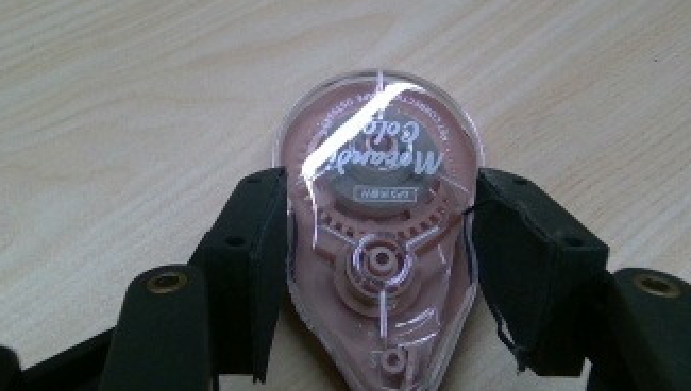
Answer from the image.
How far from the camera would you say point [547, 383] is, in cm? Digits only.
10.1
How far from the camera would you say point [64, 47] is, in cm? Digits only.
14.5
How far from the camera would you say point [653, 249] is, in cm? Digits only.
11.5
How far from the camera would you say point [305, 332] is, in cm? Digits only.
9.0
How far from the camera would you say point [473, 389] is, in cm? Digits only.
9.9
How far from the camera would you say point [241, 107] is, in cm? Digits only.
13.4
